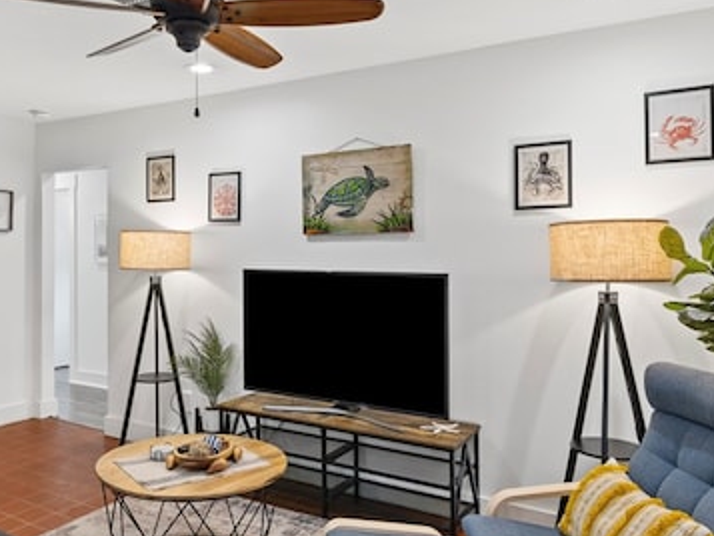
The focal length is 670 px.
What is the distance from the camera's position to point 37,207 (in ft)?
17.8

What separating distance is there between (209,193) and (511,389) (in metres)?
2.34

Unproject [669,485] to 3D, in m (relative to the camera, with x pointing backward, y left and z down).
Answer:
(-2.49, -1.07, 0.75)

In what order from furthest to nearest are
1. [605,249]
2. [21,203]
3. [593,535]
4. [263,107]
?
1. [21,203]
2. [263,107]
3. [605,249]
4. [593,535]

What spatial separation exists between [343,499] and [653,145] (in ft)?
8.12

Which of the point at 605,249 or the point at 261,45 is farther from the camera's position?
the point at 605,249

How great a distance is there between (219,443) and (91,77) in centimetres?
237

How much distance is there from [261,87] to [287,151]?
1.58 feet

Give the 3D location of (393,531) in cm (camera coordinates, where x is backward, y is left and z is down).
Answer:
(-255, -12, 97)

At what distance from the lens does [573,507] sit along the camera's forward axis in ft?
8.47

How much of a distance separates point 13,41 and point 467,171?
2.46 m

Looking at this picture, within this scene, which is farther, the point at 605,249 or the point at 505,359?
the point at 505,359

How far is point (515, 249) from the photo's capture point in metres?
3.60

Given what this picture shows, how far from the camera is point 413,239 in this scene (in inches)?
153

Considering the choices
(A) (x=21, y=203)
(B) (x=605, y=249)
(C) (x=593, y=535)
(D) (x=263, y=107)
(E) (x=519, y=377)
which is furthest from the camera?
(A) (x=21, y=203)

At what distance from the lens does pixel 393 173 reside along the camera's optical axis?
3899mm

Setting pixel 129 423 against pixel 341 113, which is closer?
pixel 341 113

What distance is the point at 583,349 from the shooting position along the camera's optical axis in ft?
11.4

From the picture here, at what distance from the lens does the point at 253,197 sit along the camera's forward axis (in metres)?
4.39

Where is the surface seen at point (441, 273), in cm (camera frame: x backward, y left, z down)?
(-378, -45, 2)

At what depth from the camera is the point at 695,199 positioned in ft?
10.5

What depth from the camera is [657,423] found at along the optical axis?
8.87ft

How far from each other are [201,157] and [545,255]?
7.86 feet
